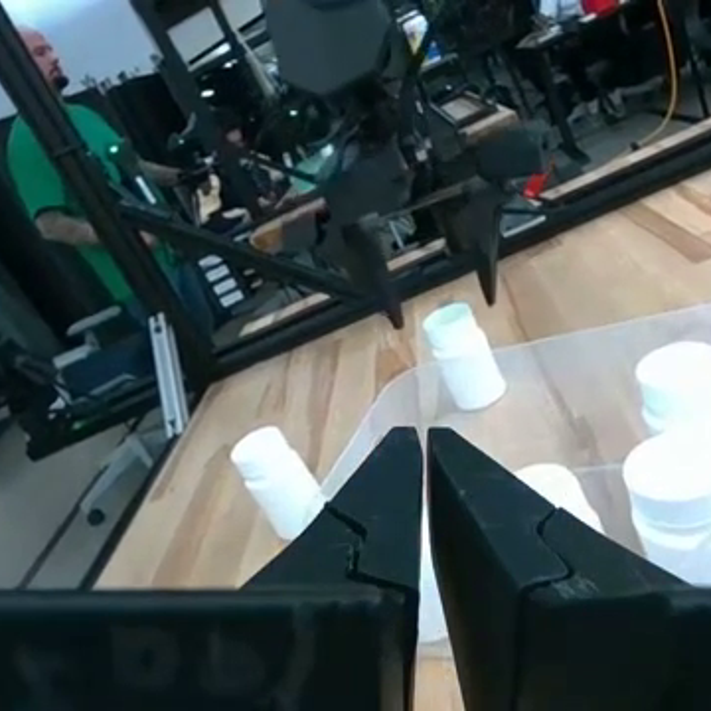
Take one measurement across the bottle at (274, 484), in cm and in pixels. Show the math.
True size ≈ 3.8 cm
Edges: (255, 497), (304, 464)
Size in pixels = √((304 - 255)² + (497 - 464)²) = 59 px
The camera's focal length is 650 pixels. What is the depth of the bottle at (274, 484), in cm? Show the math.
Depth = focal length × true size / size in pixels = 650 × 3.8 / 59 = 41.9 cm
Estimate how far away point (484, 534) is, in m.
0.071
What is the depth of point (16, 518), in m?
3.218
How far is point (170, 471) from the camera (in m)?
0.630
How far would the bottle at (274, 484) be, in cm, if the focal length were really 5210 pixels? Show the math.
Depth = focal length × true size / size in pixels = 5210 × 3.8 / 59 = 335.6 cm
